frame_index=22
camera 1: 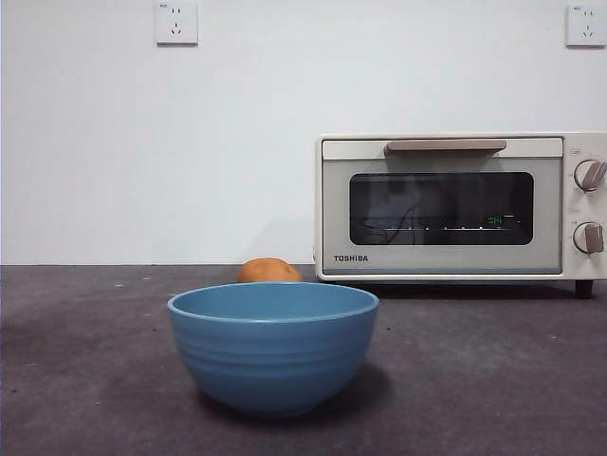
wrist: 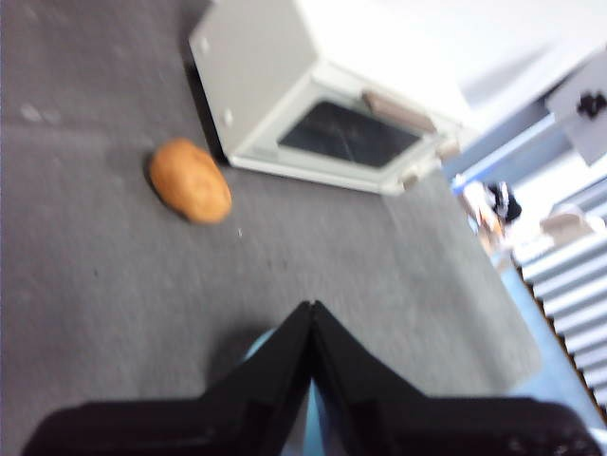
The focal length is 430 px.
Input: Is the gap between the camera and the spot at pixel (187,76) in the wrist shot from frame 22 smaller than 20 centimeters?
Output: no
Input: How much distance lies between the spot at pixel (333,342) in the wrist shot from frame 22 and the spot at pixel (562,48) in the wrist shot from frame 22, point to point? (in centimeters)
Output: 154.8 centimeters
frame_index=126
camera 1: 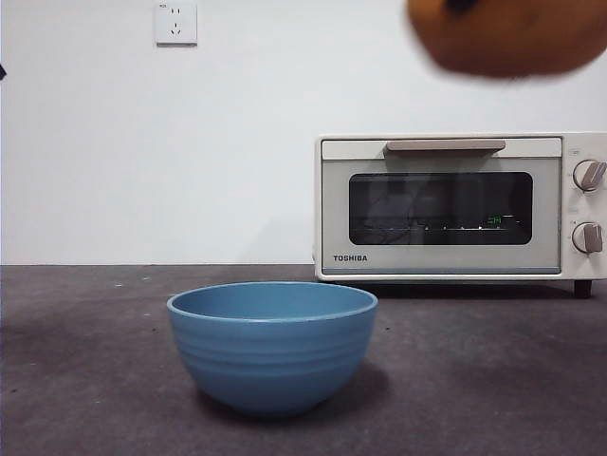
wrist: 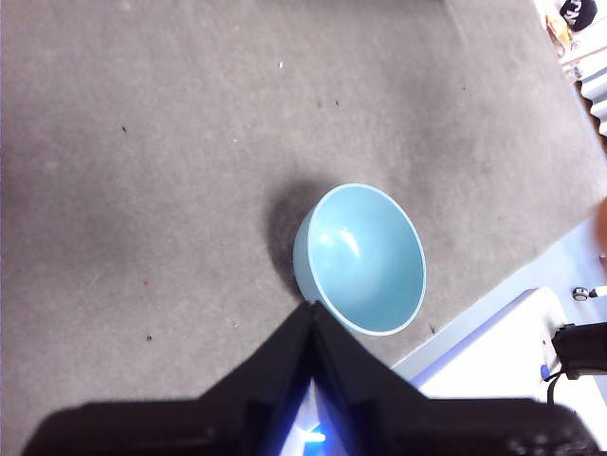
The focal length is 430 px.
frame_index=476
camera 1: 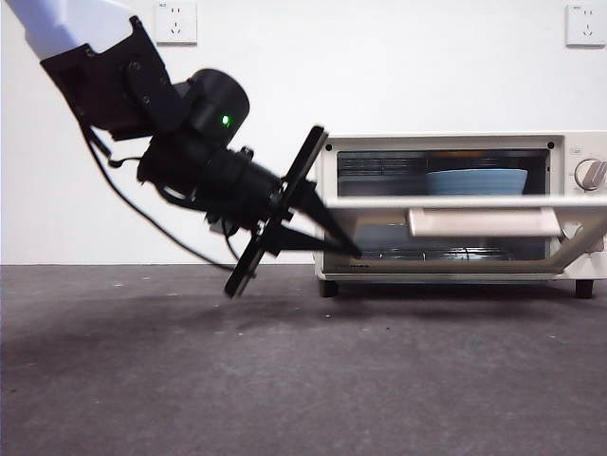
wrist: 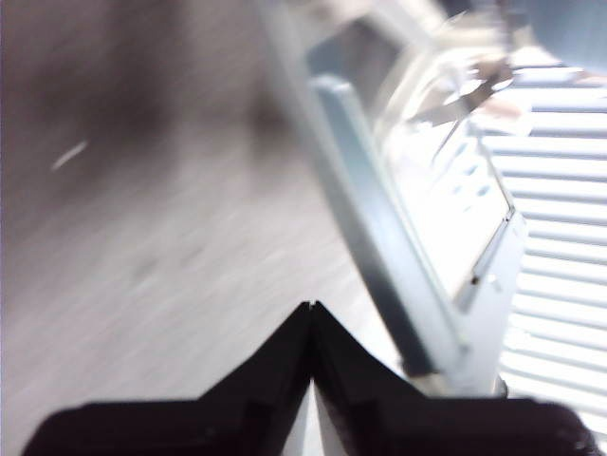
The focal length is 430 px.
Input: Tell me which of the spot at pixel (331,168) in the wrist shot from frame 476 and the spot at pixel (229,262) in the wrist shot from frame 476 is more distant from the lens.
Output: the spot at pixel (229,262) in the wrist shot from frame 476
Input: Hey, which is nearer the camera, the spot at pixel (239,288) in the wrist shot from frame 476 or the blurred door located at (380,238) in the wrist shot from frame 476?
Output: the blurred door located at (380,238) in the wrist shot from frame 476
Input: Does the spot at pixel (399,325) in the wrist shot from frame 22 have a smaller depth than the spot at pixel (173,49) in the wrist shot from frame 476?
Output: no
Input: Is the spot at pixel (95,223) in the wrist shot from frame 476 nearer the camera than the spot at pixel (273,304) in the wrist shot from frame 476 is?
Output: yes
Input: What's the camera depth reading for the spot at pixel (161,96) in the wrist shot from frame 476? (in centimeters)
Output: 15.8 centimeters
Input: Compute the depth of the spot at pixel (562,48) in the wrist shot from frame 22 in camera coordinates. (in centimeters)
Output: 131.8 centimeters
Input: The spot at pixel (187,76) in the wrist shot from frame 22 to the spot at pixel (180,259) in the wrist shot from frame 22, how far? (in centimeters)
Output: 28.1 centimeters
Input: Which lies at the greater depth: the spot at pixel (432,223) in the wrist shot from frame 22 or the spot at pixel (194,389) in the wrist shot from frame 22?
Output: the spot at pixel (432,223) in the wrist shot from frame 22
